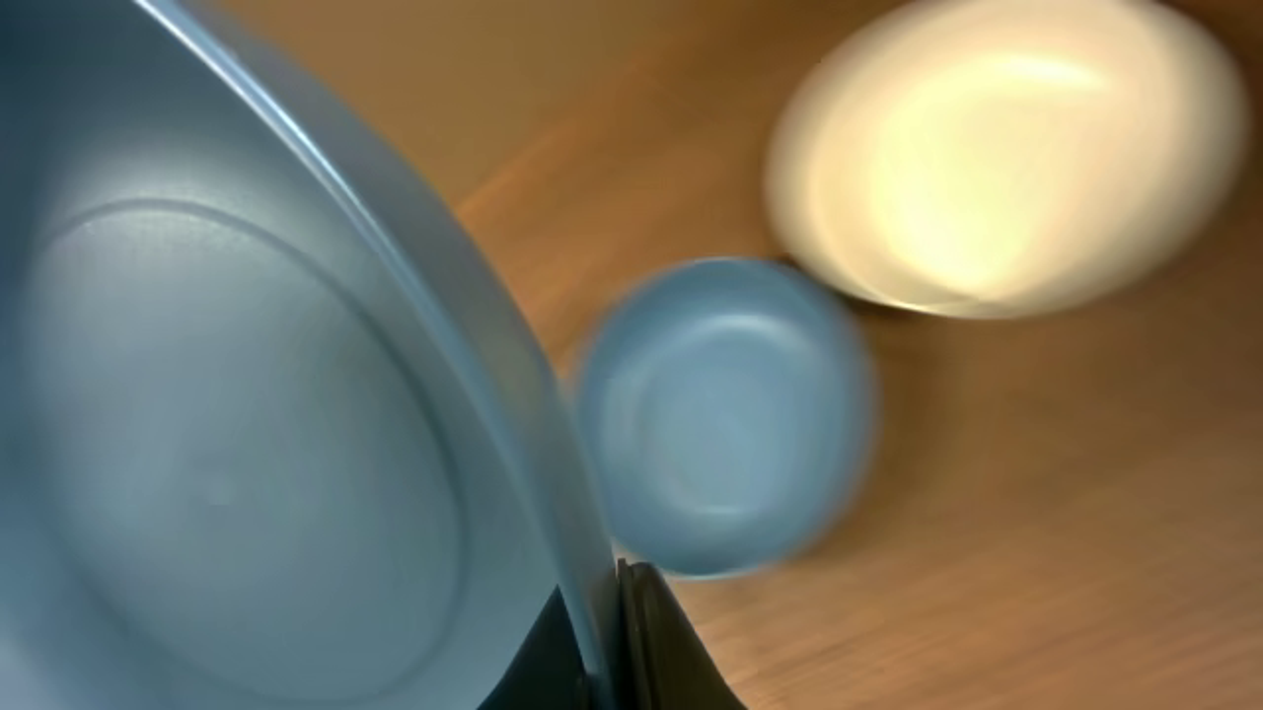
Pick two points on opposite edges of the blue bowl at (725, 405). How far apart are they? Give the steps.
True size ≈ 20.3 cm
Opposite edges: (684, 266), (776, 561)
Apparent size = √((776 − 684)² + (561 − 266)²) = 309 px
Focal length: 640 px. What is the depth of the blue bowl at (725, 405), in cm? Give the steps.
Depth = focal length × true size / apparent size = 640 × 20.3 / 309 = 42.0 cm
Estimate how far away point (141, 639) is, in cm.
13.6
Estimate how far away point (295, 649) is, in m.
0.127
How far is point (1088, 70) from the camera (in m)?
0.360
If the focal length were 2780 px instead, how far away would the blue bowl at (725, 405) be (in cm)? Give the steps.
Depth = focal length × true size / apparent size = 2780 × 20.3 / 309 = 182.6 cm
